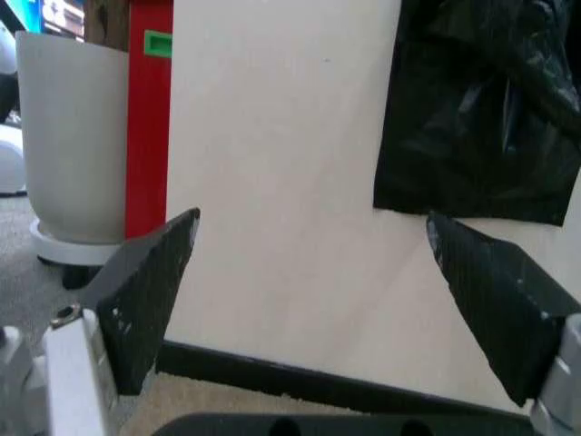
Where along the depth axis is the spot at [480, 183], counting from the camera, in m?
0.451 metres.
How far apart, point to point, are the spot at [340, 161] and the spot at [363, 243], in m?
0.114 metres.
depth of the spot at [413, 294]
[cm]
51.2 centimetres.
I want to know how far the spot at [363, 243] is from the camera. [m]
0.506 metres.
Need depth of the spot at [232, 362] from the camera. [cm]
55.4 centimetres.
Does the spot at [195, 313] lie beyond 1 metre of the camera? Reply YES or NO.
NO.
